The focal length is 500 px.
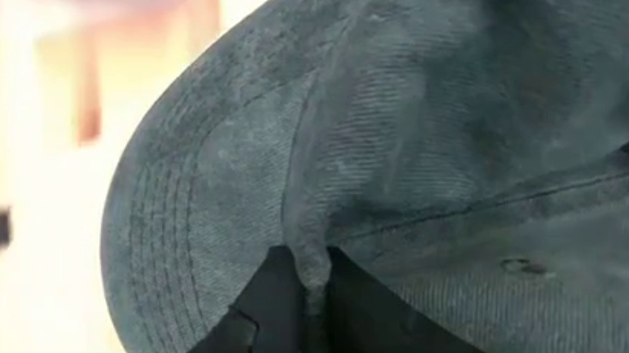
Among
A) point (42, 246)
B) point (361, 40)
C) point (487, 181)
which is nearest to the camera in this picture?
point (361, 40)

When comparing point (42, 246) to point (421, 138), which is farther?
point (42, 246)

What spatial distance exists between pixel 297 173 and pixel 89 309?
25.9 cm

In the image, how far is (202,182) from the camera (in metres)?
0.118

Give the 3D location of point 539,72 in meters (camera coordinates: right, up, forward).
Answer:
(0.052, 0.024, 0.123)

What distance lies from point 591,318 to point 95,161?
291 mm

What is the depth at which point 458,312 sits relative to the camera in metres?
0.127

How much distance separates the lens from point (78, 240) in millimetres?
313

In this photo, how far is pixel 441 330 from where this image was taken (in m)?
0.069

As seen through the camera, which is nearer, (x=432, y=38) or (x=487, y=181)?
(x=432, y=38)

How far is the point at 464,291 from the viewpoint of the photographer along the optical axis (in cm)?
13.0

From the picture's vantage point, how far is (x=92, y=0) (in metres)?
0.333

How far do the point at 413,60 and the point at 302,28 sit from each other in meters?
0.026

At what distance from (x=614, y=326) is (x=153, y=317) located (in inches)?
4.58

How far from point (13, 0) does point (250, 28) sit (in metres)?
0.317

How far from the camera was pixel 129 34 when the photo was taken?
0.331 metres

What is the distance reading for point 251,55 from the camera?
11.5 cm

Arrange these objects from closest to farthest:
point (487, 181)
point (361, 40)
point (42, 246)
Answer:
point (361, 40) → point (487, 181) → point (42, 246)

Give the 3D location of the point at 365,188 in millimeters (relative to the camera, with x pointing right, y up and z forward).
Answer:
(10, -3, 108)

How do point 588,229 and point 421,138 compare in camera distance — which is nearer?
point 421,138

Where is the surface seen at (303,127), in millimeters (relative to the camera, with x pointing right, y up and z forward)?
(-3, 11, 111)

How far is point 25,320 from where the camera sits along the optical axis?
0.307 metres

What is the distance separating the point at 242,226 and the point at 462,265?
5.9cm
